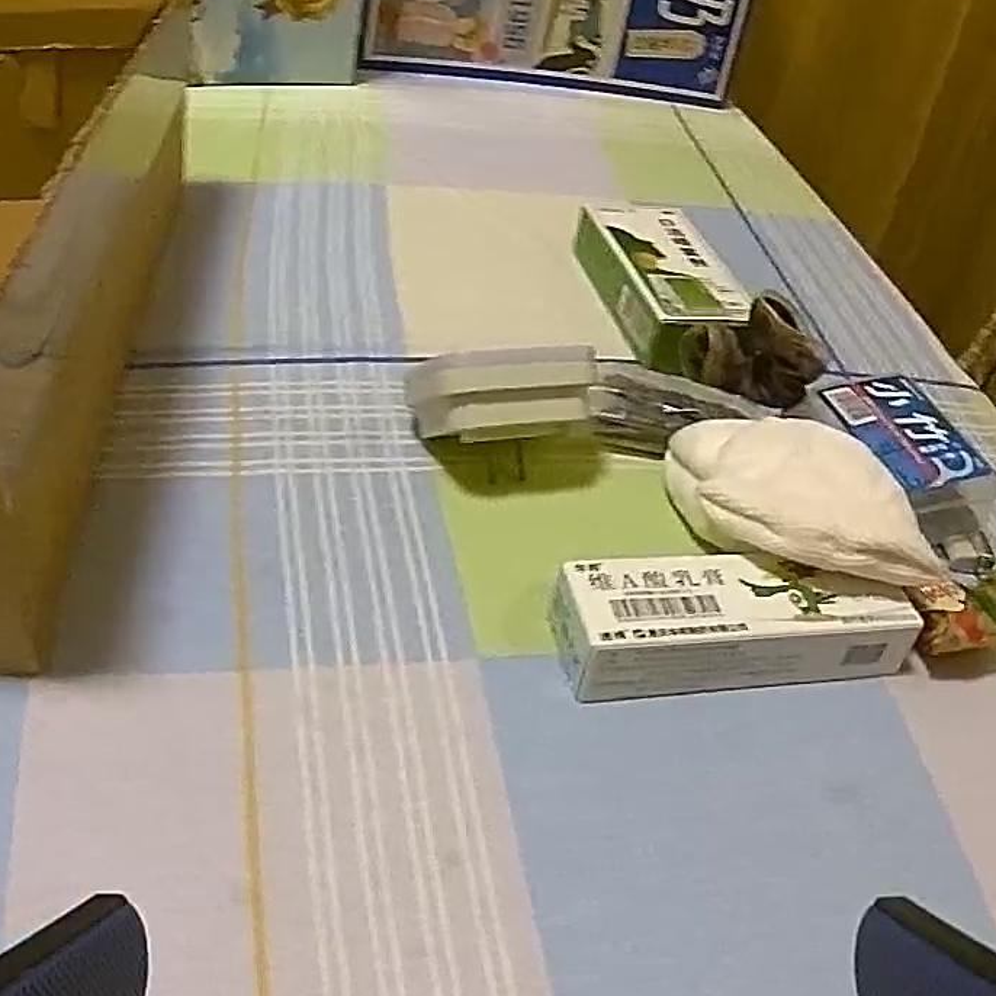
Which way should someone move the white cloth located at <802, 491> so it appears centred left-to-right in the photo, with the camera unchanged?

Left

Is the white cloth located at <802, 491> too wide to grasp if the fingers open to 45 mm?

Yes

